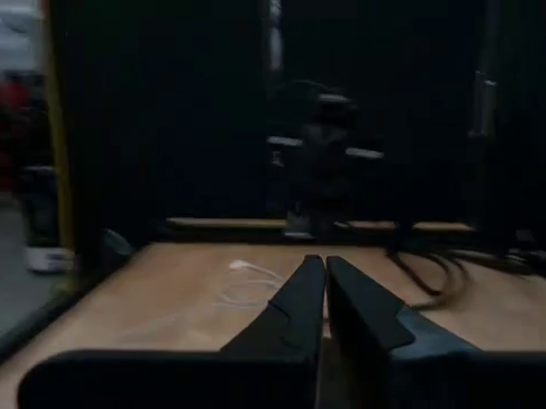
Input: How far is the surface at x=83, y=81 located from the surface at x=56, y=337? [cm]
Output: around 102.3 centimetres
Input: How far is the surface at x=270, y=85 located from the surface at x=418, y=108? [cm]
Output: around 45.4 centimetres
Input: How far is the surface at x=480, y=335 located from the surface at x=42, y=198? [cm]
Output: around 247.3 centimetres
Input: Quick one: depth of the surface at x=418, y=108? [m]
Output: around 1.094 metres
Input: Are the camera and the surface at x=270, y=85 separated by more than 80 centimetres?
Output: yes
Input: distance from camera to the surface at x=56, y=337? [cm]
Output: around 46.1 centimetres
